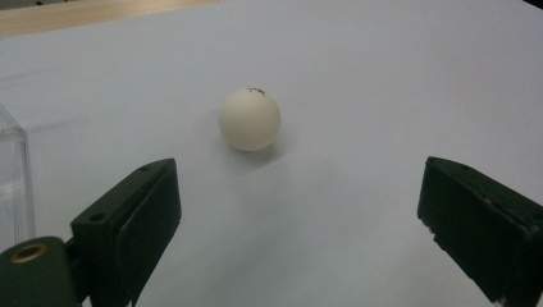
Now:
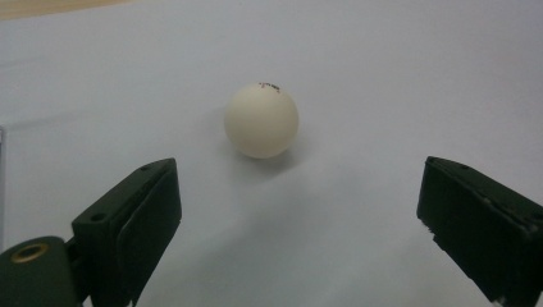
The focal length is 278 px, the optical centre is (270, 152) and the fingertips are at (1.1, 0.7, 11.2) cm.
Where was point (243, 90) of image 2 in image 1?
[234, 94]
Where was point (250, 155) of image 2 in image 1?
[241, 152]
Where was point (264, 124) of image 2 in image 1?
[252, 123]
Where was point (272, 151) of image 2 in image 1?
[259, 149]
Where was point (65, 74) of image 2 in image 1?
[75, 83]
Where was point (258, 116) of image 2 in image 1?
[247, 116]
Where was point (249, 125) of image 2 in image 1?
[239, 125]
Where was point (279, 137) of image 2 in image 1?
[264, 136]
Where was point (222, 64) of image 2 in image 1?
[215, 72]
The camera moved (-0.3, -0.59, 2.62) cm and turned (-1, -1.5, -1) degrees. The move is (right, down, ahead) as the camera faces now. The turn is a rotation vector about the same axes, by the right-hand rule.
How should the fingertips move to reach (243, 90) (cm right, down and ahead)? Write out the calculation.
In image 1: (234, 94)
Lens distortion: small
Without the rotation = (234, 94) rotated by (1, 1.5, 1) degrees = (242, 89)
Shift in x = 242 - 243 = -1 px, too small to triangulate
Depth by eye ≈ 13.8 cm
Right of the camera = (x - centre x) · depth / focal length = (243 - 270) · 13.8 / 278 = -1.3 cm
Down from the camera = (y - centre y) · depth / focal length = (90 - 152) · 13.8 / 278 = -3.1 cm
Offset = (right, down, depth) - fingertips = (-1.3, -3.1, 13.8) - (1.1, 0.7, 11.2) = (-2.4, -3.8, 2.6) cm
Would the fingertips close on that exact spot? no
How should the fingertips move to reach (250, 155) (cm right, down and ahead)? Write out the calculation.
In image 1: (241, 152)
Lens distortion: small
Without the rotation = (241, 152) rotated by (1, 1.5, 1) degrees = (248, 147)
Shift in y = 147 - 155 = -8 px, too small to triangulate
Depth by eye ≈ 14.4 cm
Right of the camera = (x - centre x) · depth / focal length = (250 - 270) · 14.4 / 278 = -1.0 cm
Down from the camera = (y - centre y) · depth / focal length = (155 - 152) · 14.4 / 278 = 0.2 cm
Offset = (right, down, depth) - fingertips = (-1.0, 0.2, 14.4) - (1.1, 0.7, 11.2) = (-2.1, -0.5, 3.2) cm
Would the fingertips close on that exact spot? no
